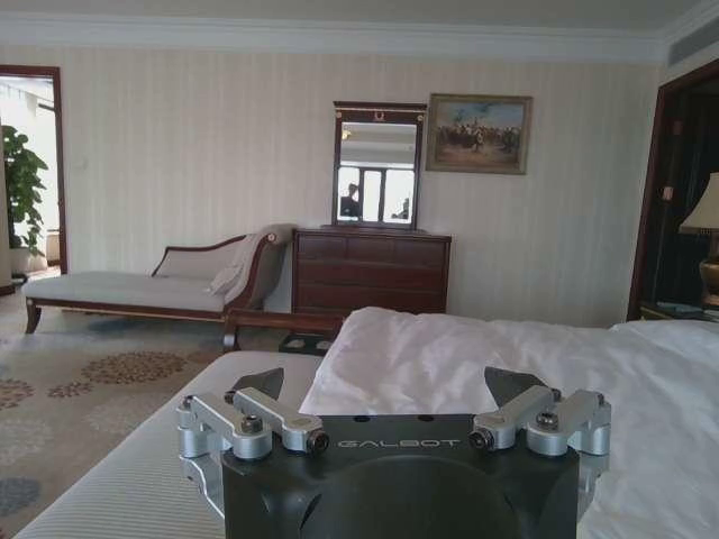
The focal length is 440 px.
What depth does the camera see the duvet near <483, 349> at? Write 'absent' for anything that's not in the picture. That's 1.29 metres.
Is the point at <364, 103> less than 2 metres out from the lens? No.
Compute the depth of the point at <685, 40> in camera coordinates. Its depth is about 3.13 metres.
